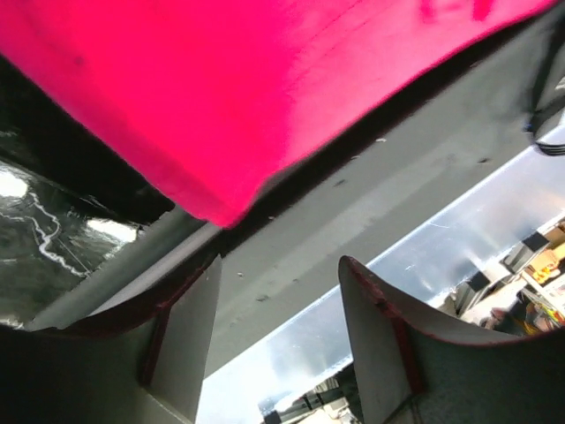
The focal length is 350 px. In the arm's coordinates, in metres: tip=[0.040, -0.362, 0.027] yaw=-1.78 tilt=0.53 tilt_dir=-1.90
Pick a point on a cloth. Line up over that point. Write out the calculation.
Cloth: pixel (213, 94)
Going straight down, the gripper lands at: (263, 234)
Offset right in the picture ≈ -0.014 m
Offset up in the picture ≈ 0.080 m
Picture right, in the arm's axes = (cos(yaw), sin(yaw)) = (cos(-1.78), sin(-1.78)) = (-0.208, -0.978)
Picture up, in the arm's axes = (-sin(yaw), cos(yaw)) = (0.978, -0.208)
Move = offset right · picture right + offset up · picture up = -0.014 · (-0.208, -0.978) + 0.080 · (0.978, -0.208) = (0.081, -0.003) m
Goal = tip + move = (0.040, -0.362) + (0.081, -0.003) = (0.121, -0.365) m
Length of the move = √(0.081² + (-0.003)²) = 0.081 m
Lined up before the move (within 0.02 m)? 0.081 ≥ 0.02, so no
